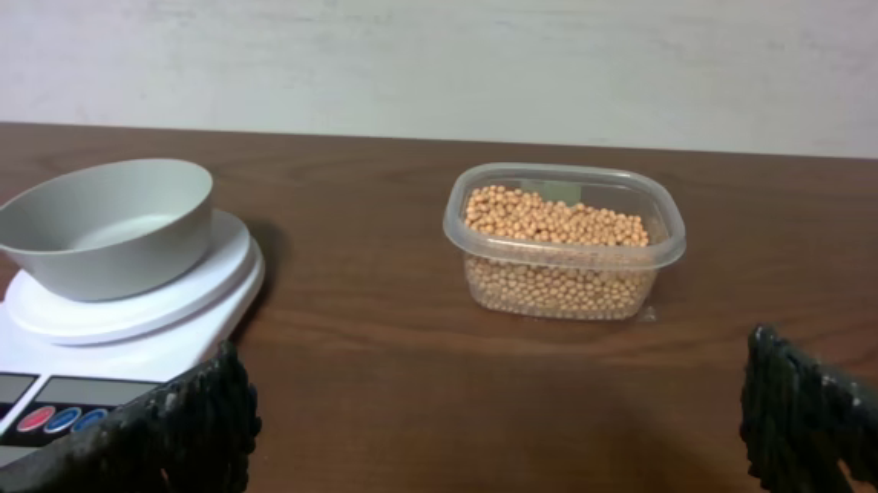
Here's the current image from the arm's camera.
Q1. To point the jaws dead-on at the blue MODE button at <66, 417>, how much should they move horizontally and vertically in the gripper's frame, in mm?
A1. 220 left, then 132 down

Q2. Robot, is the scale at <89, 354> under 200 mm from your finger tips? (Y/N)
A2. N

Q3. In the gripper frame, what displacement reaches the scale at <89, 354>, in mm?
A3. 233 left, then 123 down, then 154 forward

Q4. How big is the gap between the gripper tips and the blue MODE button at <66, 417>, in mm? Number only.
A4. 282

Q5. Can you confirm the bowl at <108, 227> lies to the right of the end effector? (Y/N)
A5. N

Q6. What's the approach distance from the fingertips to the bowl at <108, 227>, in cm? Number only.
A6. 25.0

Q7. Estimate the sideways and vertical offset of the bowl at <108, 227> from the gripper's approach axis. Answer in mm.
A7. 278 left, then 87 down

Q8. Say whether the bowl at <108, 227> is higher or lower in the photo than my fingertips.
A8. higher

